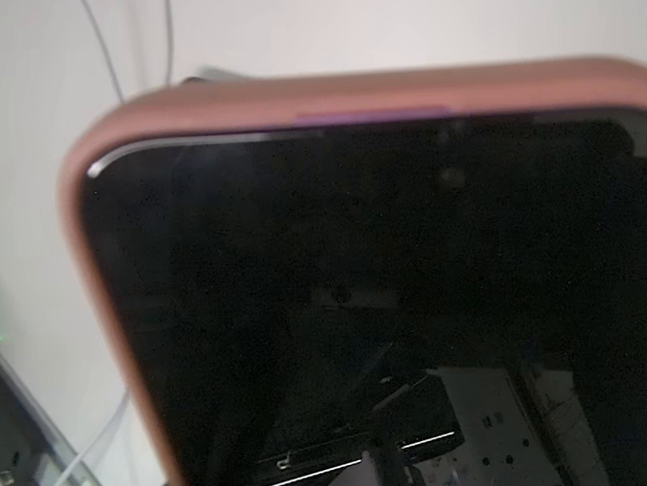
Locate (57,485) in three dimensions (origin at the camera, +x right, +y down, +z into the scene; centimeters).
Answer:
(-16.8, 14.5, 40.7)

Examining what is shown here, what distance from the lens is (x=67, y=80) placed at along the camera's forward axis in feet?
1.217

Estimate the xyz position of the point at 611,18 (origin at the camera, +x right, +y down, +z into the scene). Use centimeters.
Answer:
(11.0, -8.0, 18.5)

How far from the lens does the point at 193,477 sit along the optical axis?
86mm

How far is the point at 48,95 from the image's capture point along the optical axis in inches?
15.13

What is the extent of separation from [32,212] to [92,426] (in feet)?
0.453

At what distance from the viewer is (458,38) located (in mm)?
220

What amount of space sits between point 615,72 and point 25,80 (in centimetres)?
42.3

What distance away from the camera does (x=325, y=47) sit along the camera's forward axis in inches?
10.20

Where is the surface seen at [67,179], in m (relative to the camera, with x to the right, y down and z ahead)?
(-0.027, -0.007, 0.065)

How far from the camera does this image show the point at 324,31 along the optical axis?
0.850ft

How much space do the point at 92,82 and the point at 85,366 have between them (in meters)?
0.167

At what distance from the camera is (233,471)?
89mm

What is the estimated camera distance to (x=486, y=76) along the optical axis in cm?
5.5

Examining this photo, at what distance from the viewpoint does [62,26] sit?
1.215 ft
